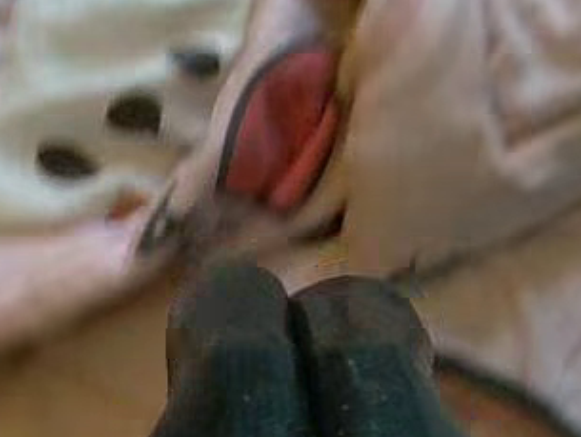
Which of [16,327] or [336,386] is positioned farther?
[16,327]

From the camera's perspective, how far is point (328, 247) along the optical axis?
272 mm

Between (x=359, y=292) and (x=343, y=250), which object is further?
(x=343, y=250)

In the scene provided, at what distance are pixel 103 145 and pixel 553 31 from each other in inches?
6.10

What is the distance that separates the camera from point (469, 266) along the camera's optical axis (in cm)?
27.9

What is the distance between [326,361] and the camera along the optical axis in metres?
0.07

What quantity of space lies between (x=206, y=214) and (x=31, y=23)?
0.11 metres

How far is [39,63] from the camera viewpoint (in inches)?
11.05

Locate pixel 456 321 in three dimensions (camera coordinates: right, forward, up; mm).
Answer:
(57, 273, -37)

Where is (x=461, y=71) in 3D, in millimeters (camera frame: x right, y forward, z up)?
(53, 249, 45)

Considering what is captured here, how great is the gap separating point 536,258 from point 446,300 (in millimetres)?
37

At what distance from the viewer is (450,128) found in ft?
0.81

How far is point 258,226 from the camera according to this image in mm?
265

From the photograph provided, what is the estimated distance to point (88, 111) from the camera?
0.27m

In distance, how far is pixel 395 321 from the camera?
8.0 centimetres

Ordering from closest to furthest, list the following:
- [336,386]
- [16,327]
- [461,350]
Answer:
[336,386], [16,327], [461,350]

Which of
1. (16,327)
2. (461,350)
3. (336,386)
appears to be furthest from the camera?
(461,350)

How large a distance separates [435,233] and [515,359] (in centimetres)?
5.4

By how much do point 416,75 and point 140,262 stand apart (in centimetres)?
10.4

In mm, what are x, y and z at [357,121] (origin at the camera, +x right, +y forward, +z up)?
(20, 246, 30)

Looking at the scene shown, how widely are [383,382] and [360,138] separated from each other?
0.605 ft

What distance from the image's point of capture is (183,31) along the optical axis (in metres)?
0.28

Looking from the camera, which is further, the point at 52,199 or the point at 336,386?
the point at 52,199
